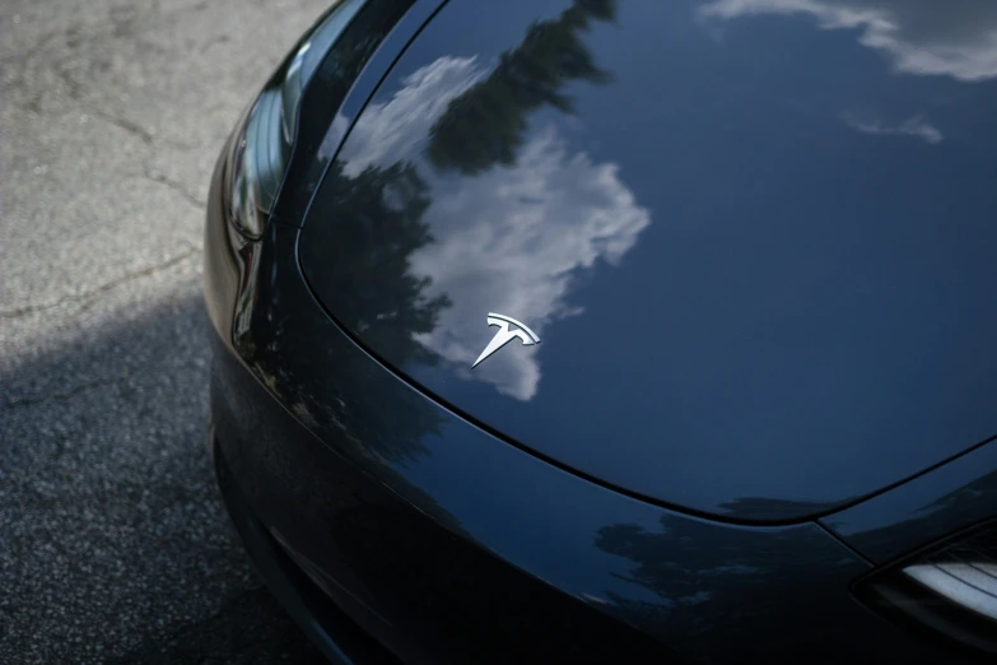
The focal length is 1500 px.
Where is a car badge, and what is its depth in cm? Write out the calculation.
Position in the image: (506, 335)
Edge pixels: (471, 366), (527, 328)
Apparent size = sqrt((527 - 471)^2 + (366 - 328)^2) = 68 px
Actual size: about 7.5 cm
Distance from the camera = focal length * actual size / apparent size = 1500 * 7.5 / 68 = 165.4 cm
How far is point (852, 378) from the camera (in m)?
1.549
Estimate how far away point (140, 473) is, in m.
2.282
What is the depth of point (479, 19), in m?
1.969
